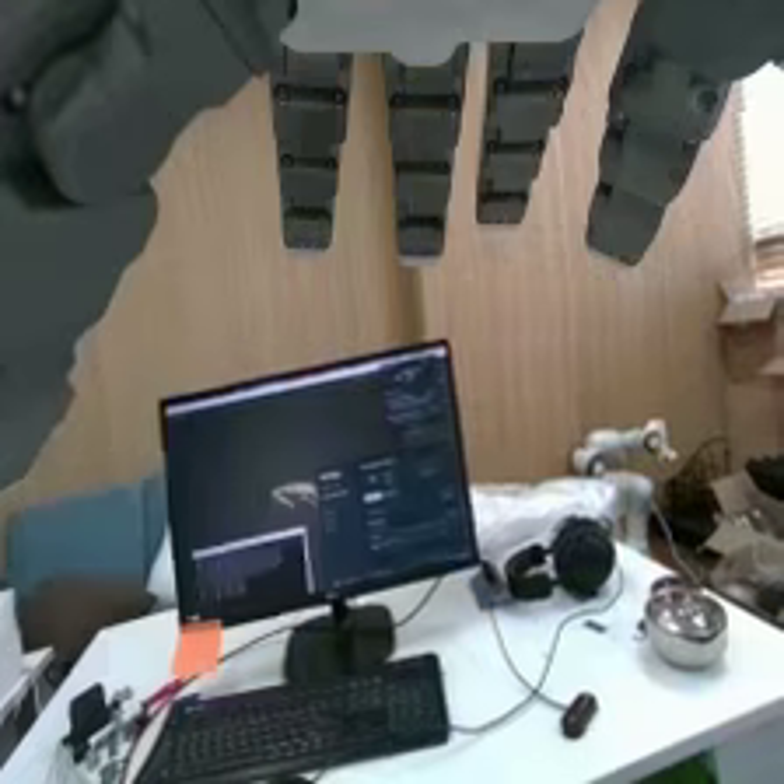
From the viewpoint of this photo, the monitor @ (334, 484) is 88.9 centimetres away.
